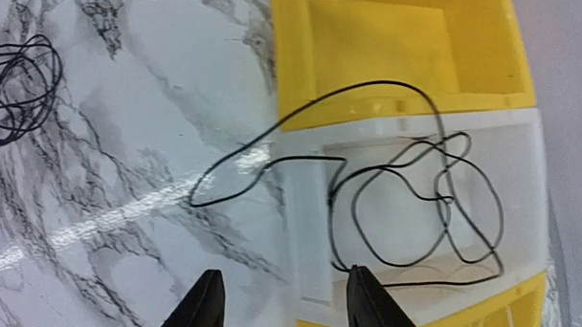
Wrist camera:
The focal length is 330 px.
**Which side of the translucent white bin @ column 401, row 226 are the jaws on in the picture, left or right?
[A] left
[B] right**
A

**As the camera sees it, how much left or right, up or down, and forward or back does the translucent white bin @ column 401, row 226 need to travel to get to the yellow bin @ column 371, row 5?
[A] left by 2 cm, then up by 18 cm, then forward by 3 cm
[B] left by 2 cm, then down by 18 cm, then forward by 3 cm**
A

